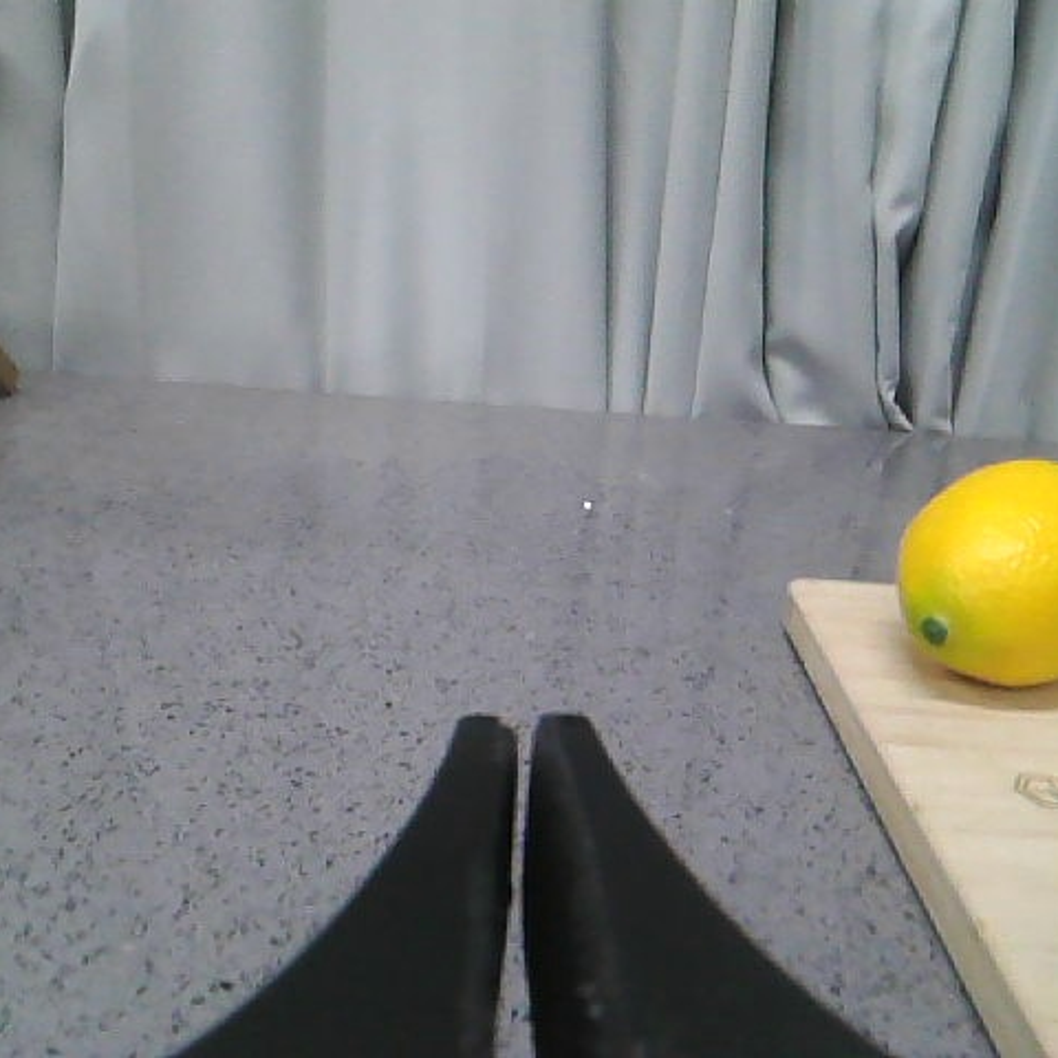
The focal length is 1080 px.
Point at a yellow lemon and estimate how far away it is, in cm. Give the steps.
Location: (1021, 574)
Edge pixels: (1022, 459), (1022, 686)
Size in pixels = 686 - 459 = 227 px
Actual size ≈ 7.3 cm
Distance = focal length * actual size / size in pixels = 1080 * 7.3 / 227 = 34.7 cm
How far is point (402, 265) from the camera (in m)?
0.722
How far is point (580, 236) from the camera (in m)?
0.711
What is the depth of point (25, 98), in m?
0.681
